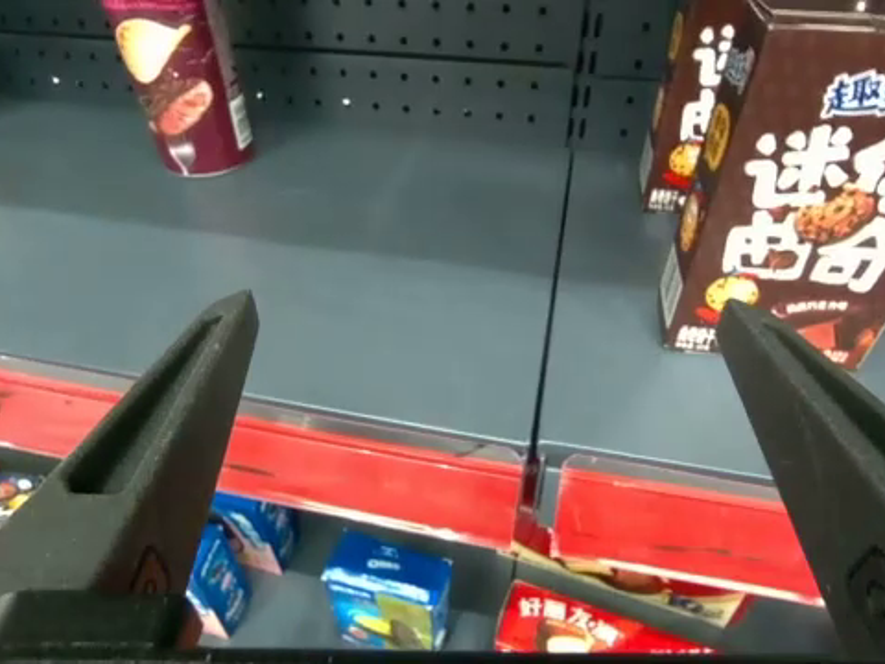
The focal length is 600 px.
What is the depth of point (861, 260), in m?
0.243
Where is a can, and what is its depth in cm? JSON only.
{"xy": [170, 30], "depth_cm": 36.2}
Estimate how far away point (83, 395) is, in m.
0.288
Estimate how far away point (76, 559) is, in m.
0.067
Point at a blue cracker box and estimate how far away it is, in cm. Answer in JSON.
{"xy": [388, 581], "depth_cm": 48.1}
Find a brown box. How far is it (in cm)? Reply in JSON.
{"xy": [876, 98], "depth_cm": 20.3}
